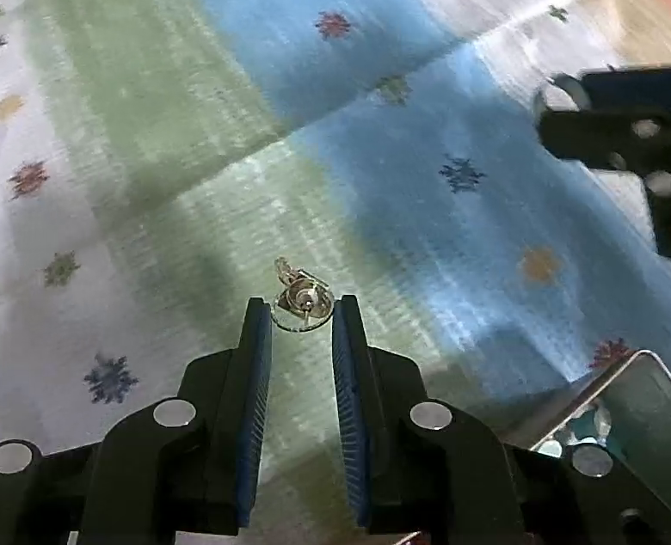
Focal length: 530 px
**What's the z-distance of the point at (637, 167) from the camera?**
0.12 m

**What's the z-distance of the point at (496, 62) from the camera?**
0.28 m

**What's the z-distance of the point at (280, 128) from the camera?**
0.26 m

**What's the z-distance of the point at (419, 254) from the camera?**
0.24 m

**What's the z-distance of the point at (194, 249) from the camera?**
0.23 m

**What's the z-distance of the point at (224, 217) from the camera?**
0.24 m

